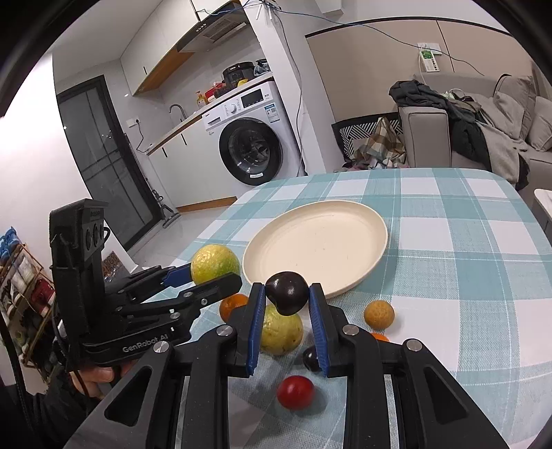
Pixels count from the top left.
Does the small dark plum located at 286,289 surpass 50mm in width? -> no
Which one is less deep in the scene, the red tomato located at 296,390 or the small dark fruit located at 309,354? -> the red tomato
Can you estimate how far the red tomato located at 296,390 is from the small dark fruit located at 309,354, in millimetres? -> 34mm
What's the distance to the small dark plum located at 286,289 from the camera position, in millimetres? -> 110mm
